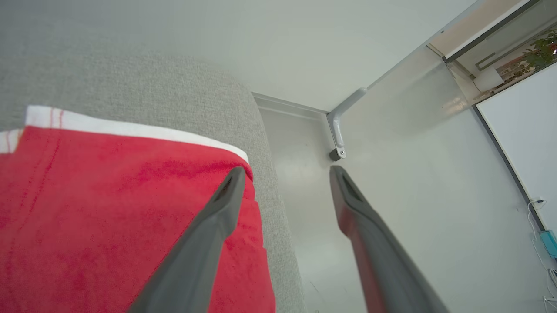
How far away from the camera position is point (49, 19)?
0.593 ft

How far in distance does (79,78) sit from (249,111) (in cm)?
17.2

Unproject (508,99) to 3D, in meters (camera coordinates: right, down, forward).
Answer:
(2.458, -0.599, 2.192)

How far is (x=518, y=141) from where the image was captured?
2123 mm

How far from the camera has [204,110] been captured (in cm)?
23.1

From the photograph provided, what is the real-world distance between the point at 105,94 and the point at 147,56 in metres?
0.069

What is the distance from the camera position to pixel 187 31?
0.480 metres

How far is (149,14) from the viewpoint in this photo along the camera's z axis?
42.1 cm

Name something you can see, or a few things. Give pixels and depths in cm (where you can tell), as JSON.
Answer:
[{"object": "grey post", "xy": [335, 118]}, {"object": "garment", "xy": [109, 208]}, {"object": "grey table", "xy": [130, 87], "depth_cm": 19.2}]

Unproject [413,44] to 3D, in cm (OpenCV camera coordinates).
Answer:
(39.0, -32.0, 61.1)

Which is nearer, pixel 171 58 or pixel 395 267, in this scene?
pixel 395 267

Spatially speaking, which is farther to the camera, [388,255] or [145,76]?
[145,76]

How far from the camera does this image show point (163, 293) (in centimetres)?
5.5

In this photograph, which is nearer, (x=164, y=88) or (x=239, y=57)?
(x=164, y=88)

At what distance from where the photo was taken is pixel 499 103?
2.262 m

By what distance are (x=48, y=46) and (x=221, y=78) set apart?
0.527 feet

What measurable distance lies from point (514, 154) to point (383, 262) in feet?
10.307

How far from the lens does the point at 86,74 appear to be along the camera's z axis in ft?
0.573
